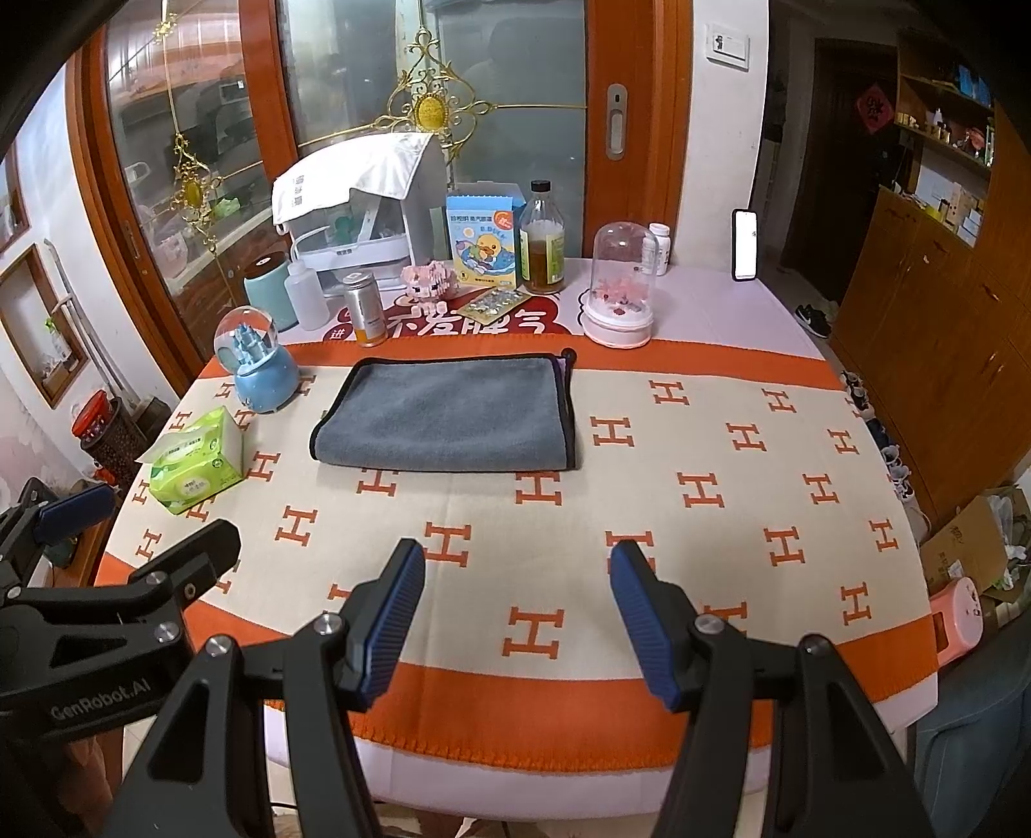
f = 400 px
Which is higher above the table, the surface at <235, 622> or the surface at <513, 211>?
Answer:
The one that's higher is the surface at <513, 211>.
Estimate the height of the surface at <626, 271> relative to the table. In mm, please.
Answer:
Relative to the table, the height of the surface at <626, 271> is 111 millimeters.
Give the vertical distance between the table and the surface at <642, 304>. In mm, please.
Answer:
The surface at <642, 304> is 62 millimeters above the table.
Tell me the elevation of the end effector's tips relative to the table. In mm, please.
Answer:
The fingertips are 213 millimeters off the table.
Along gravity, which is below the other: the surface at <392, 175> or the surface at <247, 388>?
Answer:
Of the surface at <392, 175> and the surface at <247, 388>, the surface at <247, 388> is lower.
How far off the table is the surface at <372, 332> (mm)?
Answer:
Relative to the table, the height of the surface at <372, 332> is 26 millimeters.
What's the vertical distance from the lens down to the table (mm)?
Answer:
The camera is 335 millimeters above the table.
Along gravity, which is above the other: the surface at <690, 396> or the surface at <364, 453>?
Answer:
Of the surface at <690, 396> and the surface at <364, 453>, the surface at <364, 453> is higher.
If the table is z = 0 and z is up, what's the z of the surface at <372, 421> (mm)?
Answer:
The surface at <372, 421> is 17 millimeters above the table.
